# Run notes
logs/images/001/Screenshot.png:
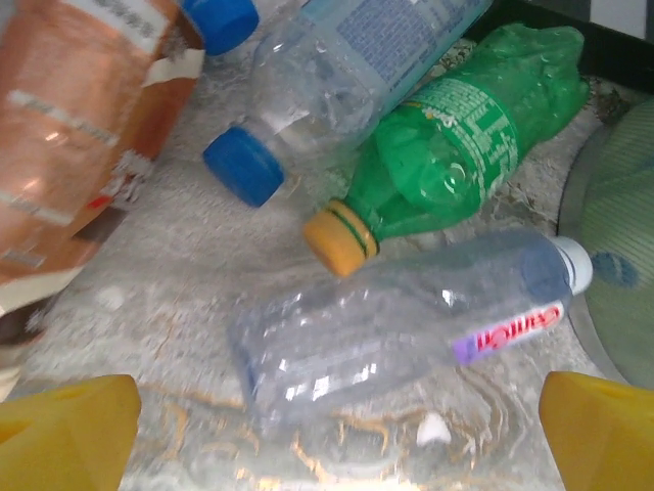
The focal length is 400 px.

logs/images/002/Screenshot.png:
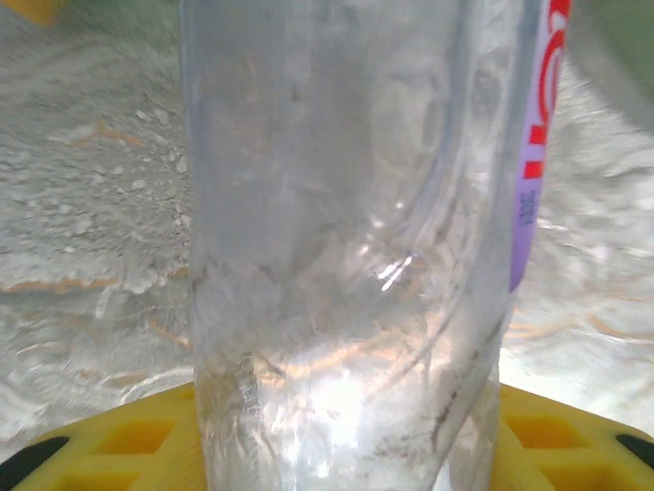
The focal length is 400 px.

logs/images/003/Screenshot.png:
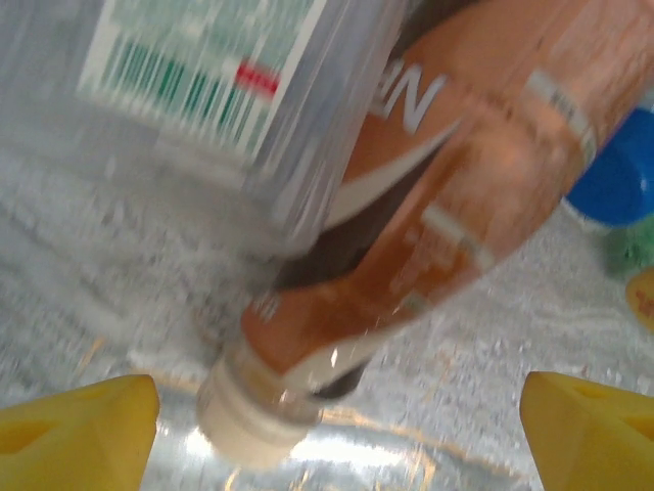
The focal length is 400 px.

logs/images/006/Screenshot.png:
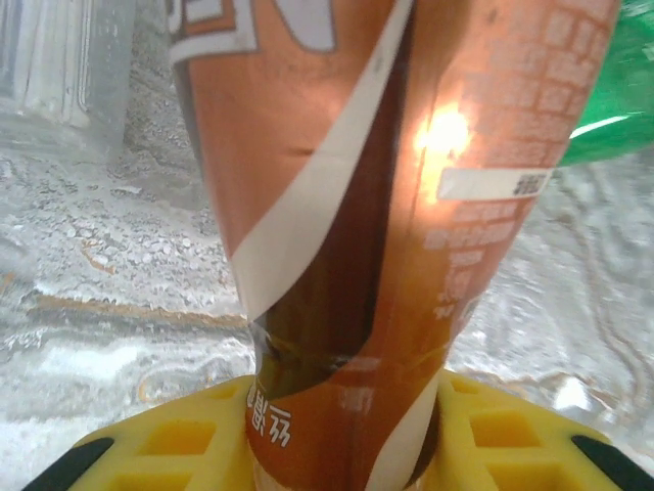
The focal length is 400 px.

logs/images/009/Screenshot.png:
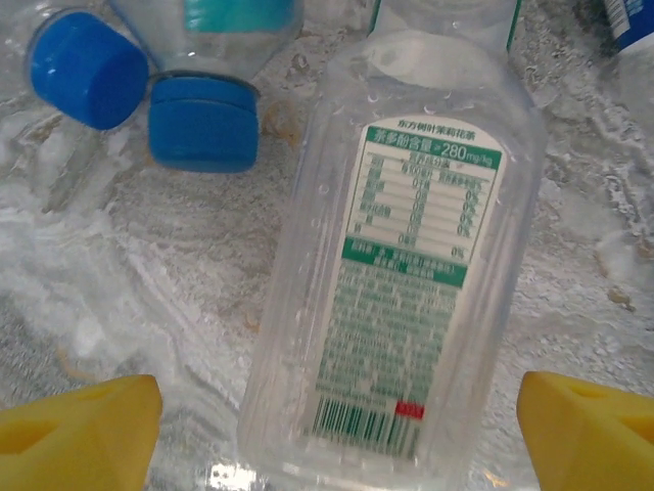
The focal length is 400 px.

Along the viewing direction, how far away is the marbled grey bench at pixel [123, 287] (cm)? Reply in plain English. 15.1 cm.
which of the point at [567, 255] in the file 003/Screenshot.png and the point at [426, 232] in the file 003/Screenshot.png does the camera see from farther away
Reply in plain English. The more distant is the point at [567, 255] in the file 003/Screenshot.png.
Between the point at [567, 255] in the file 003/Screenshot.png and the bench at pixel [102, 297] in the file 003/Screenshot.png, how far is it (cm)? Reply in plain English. 16.3 cm or so.
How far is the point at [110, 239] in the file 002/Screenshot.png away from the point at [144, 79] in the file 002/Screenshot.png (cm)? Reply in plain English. roughly 5.4 cm
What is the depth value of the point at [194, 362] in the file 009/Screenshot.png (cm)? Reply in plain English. Estimated at 15.1 cm.
